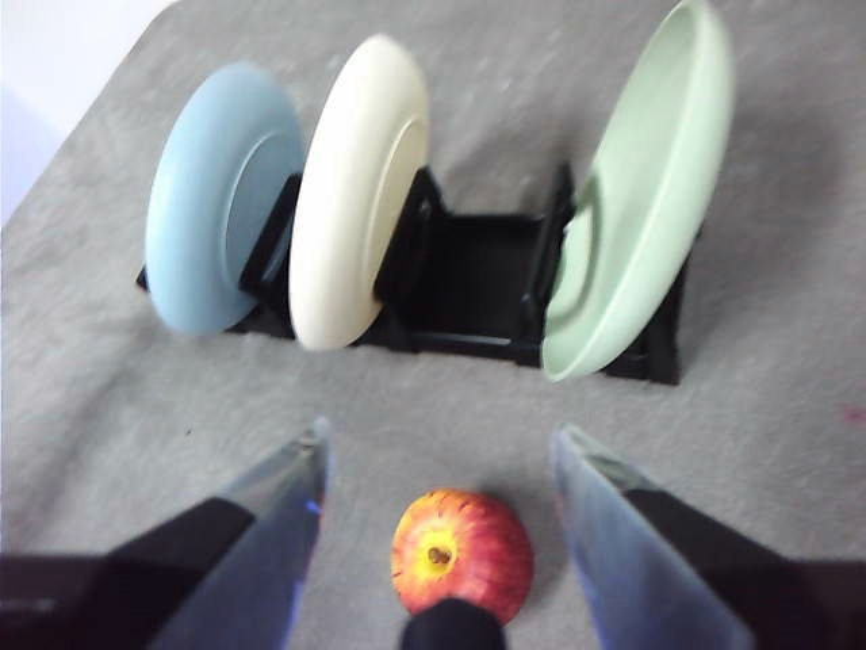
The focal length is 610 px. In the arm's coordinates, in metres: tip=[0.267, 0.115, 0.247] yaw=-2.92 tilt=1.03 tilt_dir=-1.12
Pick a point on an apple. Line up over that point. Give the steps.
Apple: pixel (462, 547)
Where the gripper would land: (600, 625)
Offset right in the image ~ -0.054 m
Offset up in the image ~ 0.028 m
Image right, in the arm's axes = (cos(yaw), sin(yaw)) = (cos(-2.92), sin(-2.92)) = (-0.976, -0.220)
Image up, in the arm's axes = (-sin(yaw), cos(yaw)) = (0.220, -0.976)
Move = offset right * image right + offset up * image up = -0.054 * (-0.976, -0.220) + 0.028 * (0.220, -0.976) = (0.059, -0.015) m
Goal = tip + move = (0.267, 0.115) + (0.059, -0.015) = (0.326, 0.100) m
Distance to move = sqrt(0.059**2 + (-0.015)**2) = 0.061 m
Already lined up (within 0.02 m)? 0.061 >= 0.02, so no
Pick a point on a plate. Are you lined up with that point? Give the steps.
Plate: pixel (233, 149)
Where the gripper would land: (600, 625)
Offset right in the image ~ -0.168 m
Offset up in the image ~ 0.253 m
Image right, in the arm's axes = (cos(yaw), sin(yaw)) = (cos(-2.92), sin(-2.92)) = (-0.976, -0.220)
Image up, in the arm's axes = (-sin(yaw), cos(yaw)) = (0.220, -0.976)
Move = offset right * image right + offset up * image up = -0.168 * (-0.976, -0.220) + 0.253 * (0.220, -0.976) = (0.220, -0.210) m
Goal = tip + move = (0.267, 0.115) + (0.220, -0.210) = (0.487, -0.095) m
Distance to move = sqrt(0.220**2 + (-0.210)**2) = 0.304 m
Lined up (within 0.02 m)? 0.304 >= 0.02, so no
